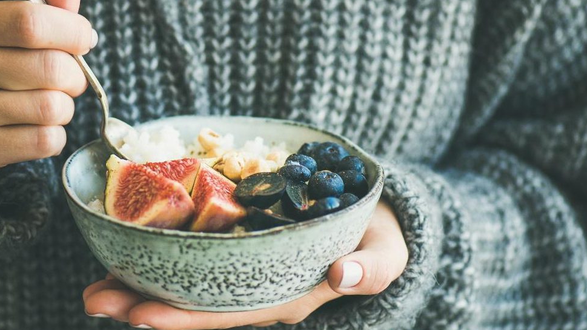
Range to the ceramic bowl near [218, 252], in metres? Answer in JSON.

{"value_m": 0.309}

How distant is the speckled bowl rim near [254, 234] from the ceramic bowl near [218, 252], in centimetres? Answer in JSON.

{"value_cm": 1.7}

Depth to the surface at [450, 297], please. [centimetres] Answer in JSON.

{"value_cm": 44.7}

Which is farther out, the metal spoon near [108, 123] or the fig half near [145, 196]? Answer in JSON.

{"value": "metal spoon"}

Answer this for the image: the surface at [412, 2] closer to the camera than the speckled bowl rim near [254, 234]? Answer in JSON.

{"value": false}

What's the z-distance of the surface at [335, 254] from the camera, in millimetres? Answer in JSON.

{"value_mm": 339}

